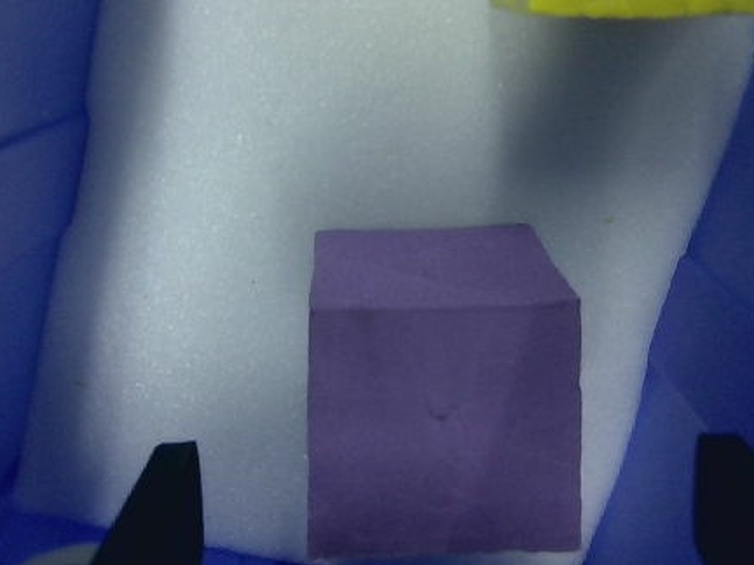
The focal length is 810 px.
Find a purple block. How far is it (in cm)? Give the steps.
Location: (444, 403)
Endpoints: (308, 393), (580, 393)
Span in pixels = 580 − 308 = 272 px
True span ≈ 5.7 cm
Depth = focal length × true span ÷ span in pixels = 810 × 5.7 ÷ 272 = 17.0 cm
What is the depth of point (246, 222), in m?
0.226
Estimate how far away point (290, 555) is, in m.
0.244
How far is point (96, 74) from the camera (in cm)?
21.8
